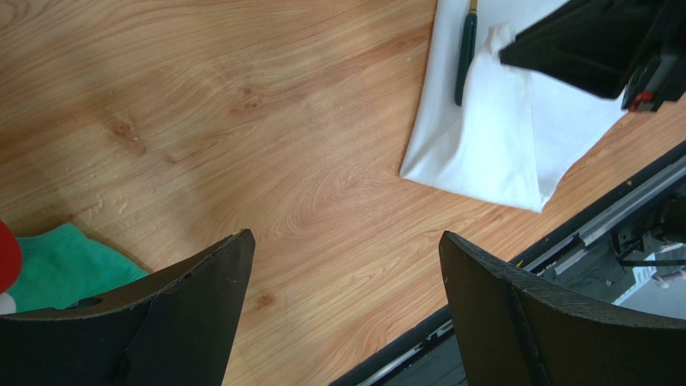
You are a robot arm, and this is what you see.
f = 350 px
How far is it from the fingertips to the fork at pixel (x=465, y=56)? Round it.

26 centimeters

